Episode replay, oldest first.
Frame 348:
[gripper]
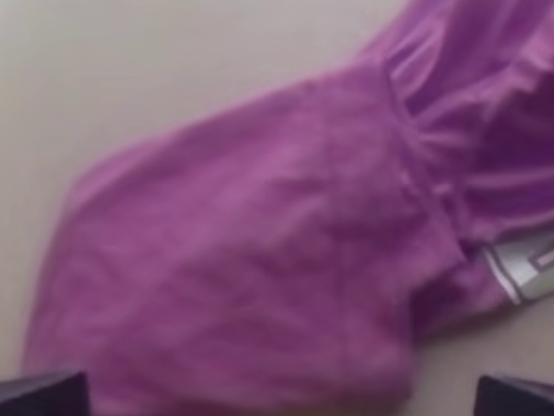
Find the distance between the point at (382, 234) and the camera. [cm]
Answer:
27.0 cm
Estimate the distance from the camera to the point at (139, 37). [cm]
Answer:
38.2 cm
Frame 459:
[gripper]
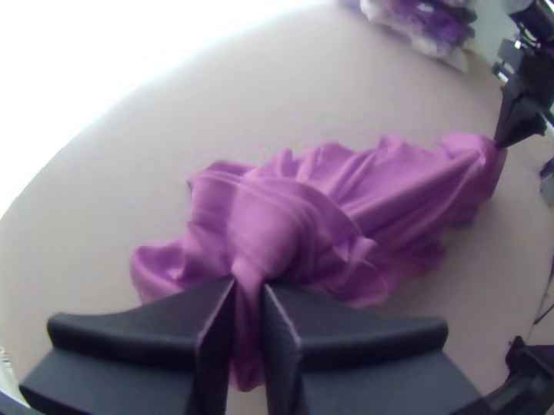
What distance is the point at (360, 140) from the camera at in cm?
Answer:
34.4 cm
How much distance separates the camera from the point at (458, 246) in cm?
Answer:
28.9 cm
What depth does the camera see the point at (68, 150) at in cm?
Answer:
35.0 cm
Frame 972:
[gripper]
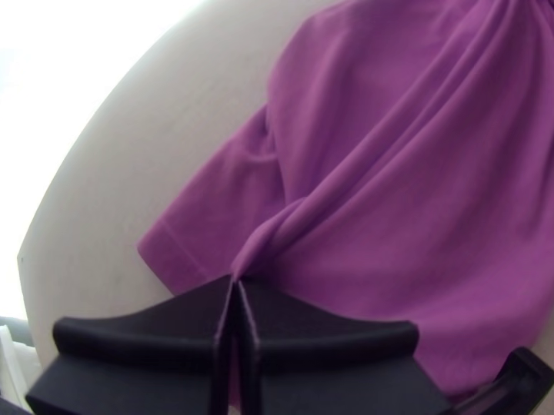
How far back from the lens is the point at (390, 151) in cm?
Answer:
10.9 cm
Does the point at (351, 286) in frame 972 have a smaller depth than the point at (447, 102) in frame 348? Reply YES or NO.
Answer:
YES
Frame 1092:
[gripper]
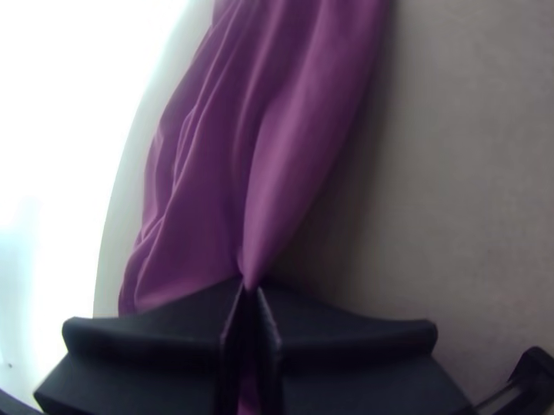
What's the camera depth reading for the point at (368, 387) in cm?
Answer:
3.5 cm
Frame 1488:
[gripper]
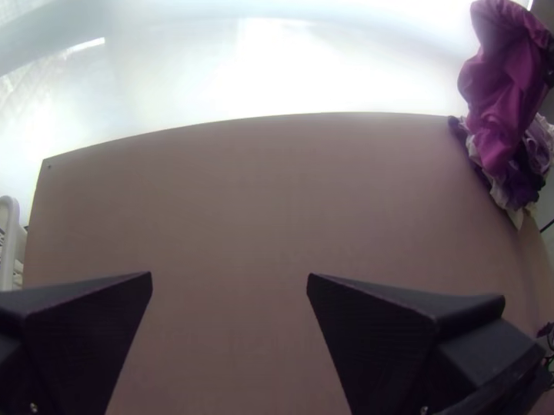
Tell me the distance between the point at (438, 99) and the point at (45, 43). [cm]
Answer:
109.3 cm
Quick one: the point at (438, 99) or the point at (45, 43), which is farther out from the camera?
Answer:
The point at (438, 99)
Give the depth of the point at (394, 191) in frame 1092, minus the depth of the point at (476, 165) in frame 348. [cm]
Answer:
-20.8 cm
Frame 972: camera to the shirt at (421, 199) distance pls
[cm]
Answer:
10.2 cm
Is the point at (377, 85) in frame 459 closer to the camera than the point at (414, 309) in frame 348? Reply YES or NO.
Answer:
NO
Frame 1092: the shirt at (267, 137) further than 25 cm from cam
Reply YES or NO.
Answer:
NO
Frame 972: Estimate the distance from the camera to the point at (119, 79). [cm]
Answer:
23.5 cm
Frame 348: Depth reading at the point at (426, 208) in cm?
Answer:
27.5 cm
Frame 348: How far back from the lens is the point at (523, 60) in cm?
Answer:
28.4 cm
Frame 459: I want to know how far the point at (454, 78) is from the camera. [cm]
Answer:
41.1 cm
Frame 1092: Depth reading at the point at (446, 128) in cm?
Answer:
7.2 cm
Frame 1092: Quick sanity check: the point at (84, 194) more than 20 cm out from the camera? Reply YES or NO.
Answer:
YES
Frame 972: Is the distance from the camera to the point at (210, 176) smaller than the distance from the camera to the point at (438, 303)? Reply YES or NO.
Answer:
NO
